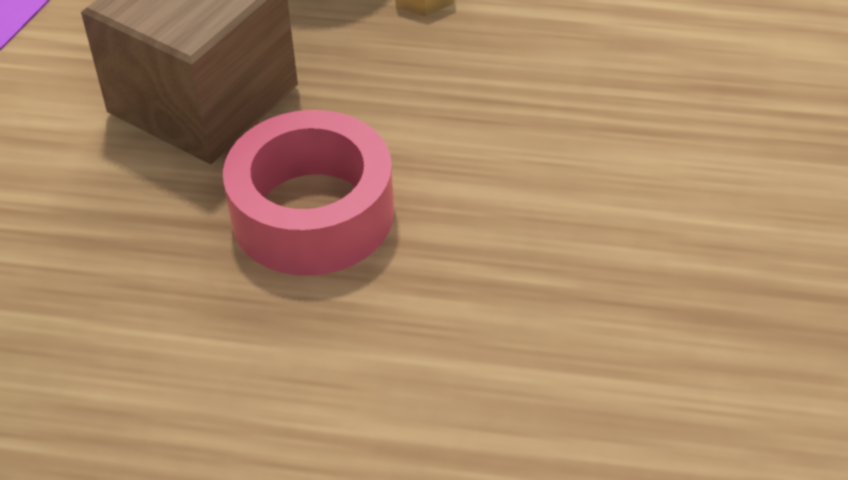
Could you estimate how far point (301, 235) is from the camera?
1.271ft

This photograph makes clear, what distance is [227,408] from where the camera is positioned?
1.215ft

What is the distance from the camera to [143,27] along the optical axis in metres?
0.408

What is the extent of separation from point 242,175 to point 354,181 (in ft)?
0.121

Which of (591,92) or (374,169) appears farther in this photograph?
(591,92)

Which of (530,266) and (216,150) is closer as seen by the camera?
(530,266)

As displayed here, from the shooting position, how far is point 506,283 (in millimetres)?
396

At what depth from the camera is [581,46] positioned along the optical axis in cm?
46.2

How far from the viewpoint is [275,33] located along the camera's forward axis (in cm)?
42.8

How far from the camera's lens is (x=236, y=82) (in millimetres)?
421

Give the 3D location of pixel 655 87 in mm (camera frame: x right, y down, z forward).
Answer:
(72, -48, 448)

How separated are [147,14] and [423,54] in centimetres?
9.4

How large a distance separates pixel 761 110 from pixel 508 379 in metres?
0.129

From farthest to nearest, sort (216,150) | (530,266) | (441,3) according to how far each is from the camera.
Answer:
(441,3) > (216,150) > (530,266)

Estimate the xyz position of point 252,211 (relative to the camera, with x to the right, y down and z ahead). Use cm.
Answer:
(-4.7, -0.8, 39.1)

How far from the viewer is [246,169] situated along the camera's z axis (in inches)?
15.80

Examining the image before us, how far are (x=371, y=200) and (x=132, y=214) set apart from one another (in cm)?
7.5

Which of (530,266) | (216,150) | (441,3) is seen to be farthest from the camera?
(441,3)

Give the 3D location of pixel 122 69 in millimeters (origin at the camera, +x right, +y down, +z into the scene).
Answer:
(-89, -50, 422)

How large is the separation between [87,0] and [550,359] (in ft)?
0.701

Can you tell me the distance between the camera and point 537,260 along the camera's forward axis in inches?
15.80

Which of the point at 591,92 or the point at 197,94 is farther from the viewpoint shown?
the point at 591,92

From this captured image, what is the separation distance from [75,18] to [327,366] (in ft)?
0.565
